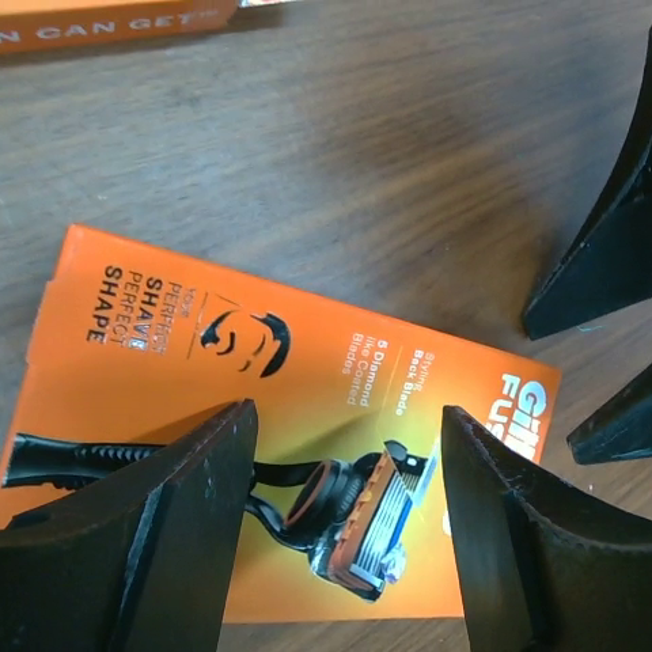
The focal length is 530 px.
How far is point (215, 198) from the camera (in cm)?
16.4
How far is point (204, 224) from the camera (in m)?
0.163
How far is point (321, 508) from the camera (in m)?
0.166
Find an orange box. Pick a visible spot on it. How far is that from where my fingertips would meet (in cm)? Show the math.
Where the fingertips would meet: at (346, 418), depth ≈ 14.8 cm
Orange box: at (151, 336), depth ≈ 13.5 cm
Ahead = object depth - fingertip depth = 13.5 - 14.8 = -1.3 cm
Right of the fingertips ≈ -4.9 cm
Down from the fingertips ≈ -2.3 cm
Straight-line distance = √(ahead² + right² + down²) = √((-1.3)² + (-4.9)² + (-2.3)²) = 5.6 cm
